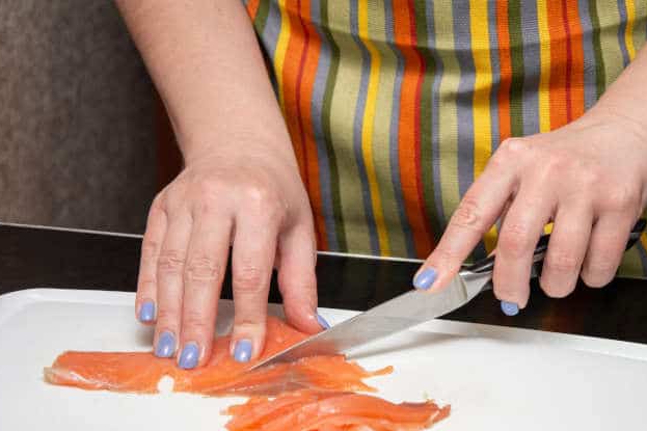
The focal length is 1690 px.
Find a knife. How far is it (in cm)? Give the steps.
Position in the image: (408, 310)
Edges: (249, 369), (642, 219)
Size in pixels = sqrt((642 - 249)**2 + (369 - 219)**2) = 421 px
Real size ~ 27.4 cm
Depth = focal length * real size / size in pixels = 1690 * 27.4 / 421 = 110.0 cm
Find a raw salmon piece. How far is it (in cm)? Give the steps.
Position in the image: (212, 373)
Edges: (44, 373), (389, 370)
Size in pixels = sqrt((389 - 44)**2 + (373 - 370)**2) = 345 px
Real size ~ 21.7 cm
Depth = focal length * real size / size in pixels = 1690 * 21.7 / 345 = 106.3 cm
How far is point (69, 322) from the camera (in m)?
1.151
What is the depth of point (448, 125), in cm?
127.4
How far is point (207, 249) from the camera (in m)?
1.087
